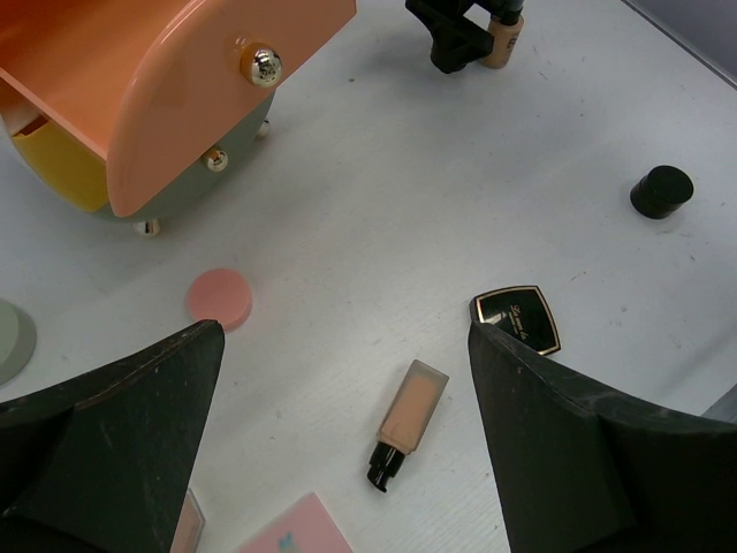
[request] How long is the tan bottle at (423, 385), measured along its longest visible side, in metres? Answer in JSON.
[reply] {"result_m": 0.097}
[request] check: width of the small metal knob at (259, 62) < 0.0097 meters? Answer in JSON.
[reply] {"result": false}
[request] distance camera the tan bottle at (423, 385)
[metres] Answer in JSON.
[reply] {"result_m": 0.357}
[request] Please identify which of the pink round compact and the small metal knob at (259, 62) is nearest the camera. Answer in JSON.
[reply] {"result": "small metal knob"}
